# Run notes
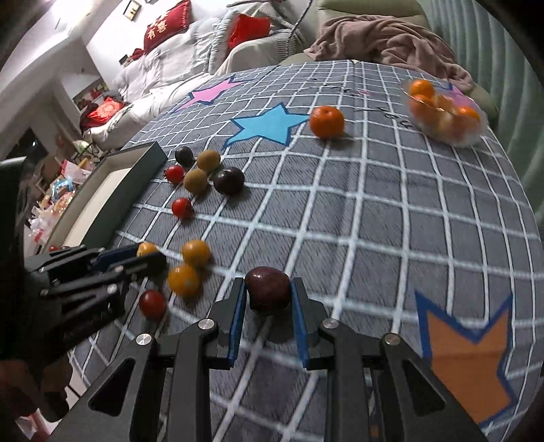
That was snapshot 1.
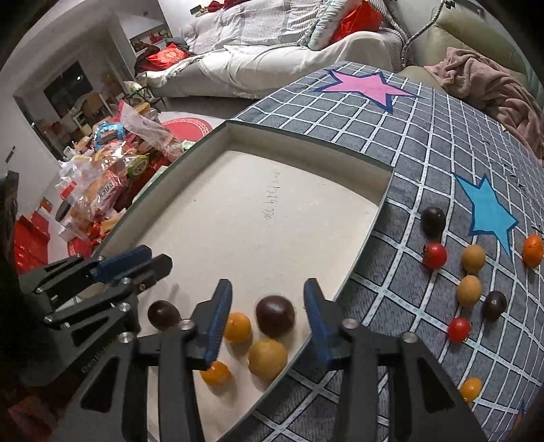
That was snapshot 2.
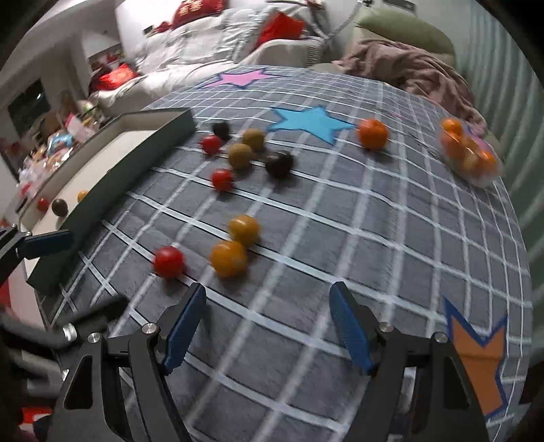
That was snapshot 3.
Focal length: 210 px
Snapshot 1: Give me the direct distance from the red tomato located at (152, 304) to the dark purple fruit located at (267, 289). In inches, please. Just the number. 3.6
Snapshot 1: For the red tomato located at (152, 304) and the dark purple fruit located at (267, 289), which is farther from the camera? red tomato
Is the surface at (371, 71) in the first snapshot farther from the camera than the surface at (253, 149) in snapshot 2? Yes.
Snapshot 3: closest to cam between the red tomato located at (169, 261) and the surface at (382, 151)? red tomato located at (169, 261)
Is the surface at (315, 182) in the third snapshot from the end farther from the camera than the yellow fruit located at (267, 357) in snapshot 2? Yes.
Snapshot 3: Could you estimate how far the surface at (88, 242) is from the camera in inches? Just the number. 6.2
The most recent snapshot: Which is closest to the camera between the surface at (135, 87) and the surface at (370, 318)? surface at (370, 318)
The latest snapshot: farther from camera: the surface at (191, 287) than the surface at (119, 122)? No.
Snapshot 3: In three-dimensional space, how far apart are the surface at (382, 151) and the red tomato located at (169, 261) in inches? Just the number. 9.5
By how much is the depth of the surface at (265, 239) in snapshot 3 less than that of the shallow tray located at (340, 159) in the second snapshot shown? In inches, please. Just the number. 1.4
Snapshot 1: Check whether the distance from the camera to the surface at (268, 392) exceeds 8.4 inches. No.
